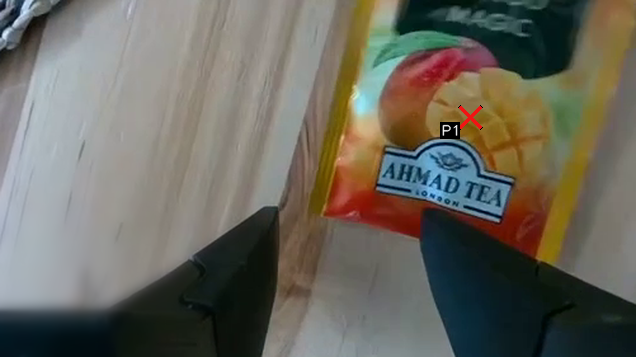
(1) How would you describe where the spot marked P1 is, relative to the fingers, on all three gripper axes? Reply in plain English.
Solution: You'd move 2.3 cm right, 3.3 cm up and 0.9 cm back.
